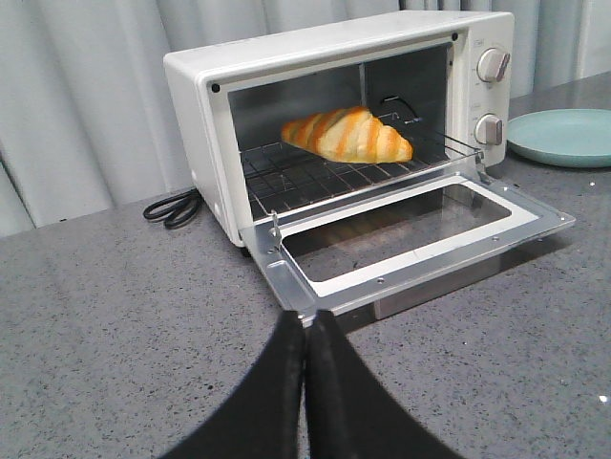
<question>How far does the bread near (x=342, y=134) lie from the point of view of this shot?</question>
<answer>502 mm.</answer>
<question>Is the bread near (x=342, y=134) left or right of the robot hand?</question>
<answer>Right.</answer>
